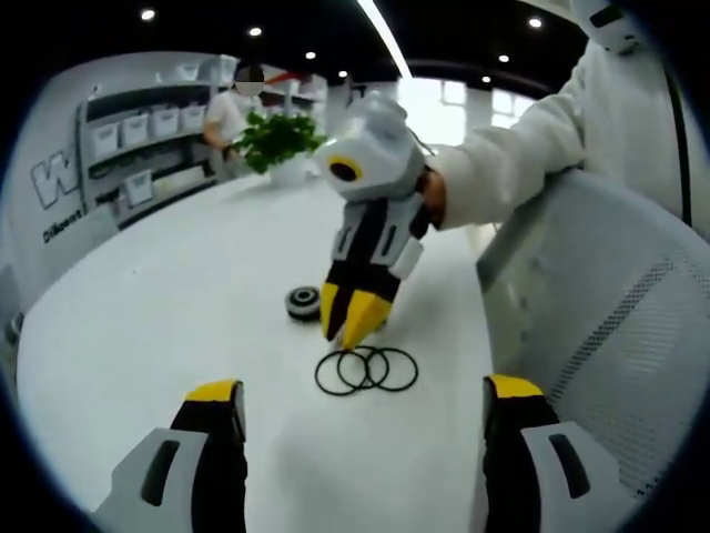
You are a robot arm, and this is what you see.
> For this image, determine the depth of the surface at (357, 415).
14.7 cm
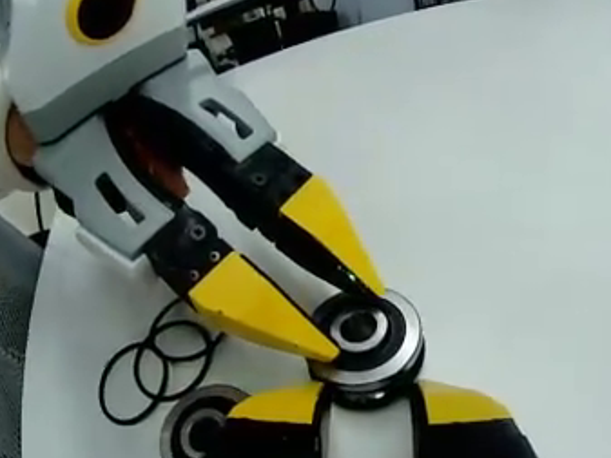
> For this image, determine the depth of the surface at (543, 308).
12.8 cm
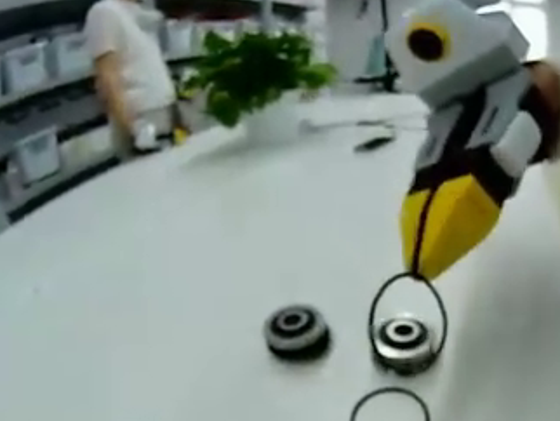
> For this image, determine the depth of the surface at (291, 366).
22.2 cm
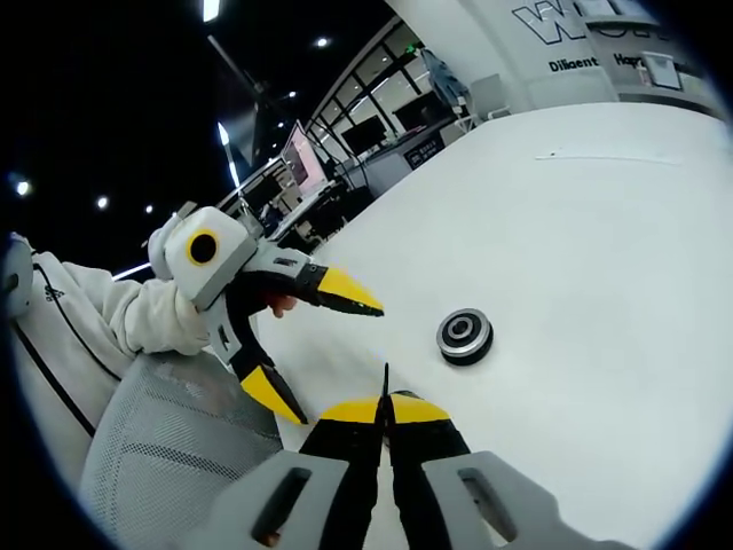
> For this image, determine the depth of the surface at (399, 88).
274.5 cm
